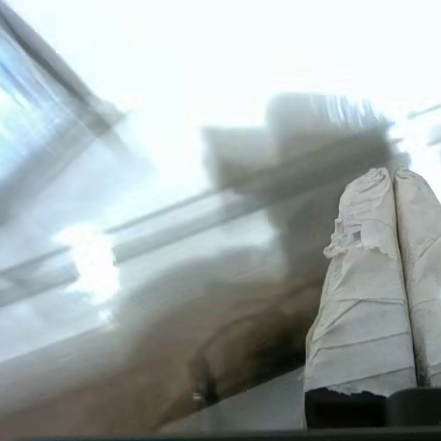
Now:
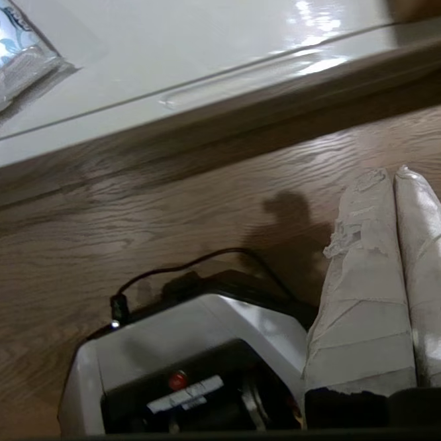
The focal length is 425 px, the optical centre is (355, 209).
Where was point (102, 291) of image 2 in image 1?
[179, 352]
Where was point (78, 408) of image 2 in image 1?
out of view
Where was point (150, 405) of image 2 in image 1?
out of view
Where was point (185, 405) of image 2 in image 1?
out of view
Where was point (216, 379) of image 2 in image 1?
out of view
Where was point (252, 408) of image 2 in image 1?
out of view
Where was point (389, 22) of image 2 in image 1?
out of view
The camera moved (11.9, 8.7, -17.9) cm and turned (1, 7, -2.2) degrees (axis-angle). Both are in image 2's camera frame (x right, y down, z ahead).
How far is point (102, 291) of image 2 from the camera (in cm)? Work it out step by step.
Same point in image 1: (179, 352)
Lens distortion: small
With the camera's turn undone = (179, 352) rotated by (-1, -7, 2.2) degrees = (107, 361)
Disparity in y = 361 - 291 = 70 px
Pixels from centre = 361 - 209 = 152 px
Depth = (focal length × move down - pixels from centre × move ahead) / disparity = (425 × 8.7 - 152 × (-17.9)) / 70 = (3697.5 - (-2720.8)) / 70 = 6418.3 / 70 = 91.7 cm
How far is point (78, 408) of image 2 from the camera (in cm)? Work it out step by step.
Same point in image 1: out of view, so can't triangulate
Depth ≈ 69.9 cm
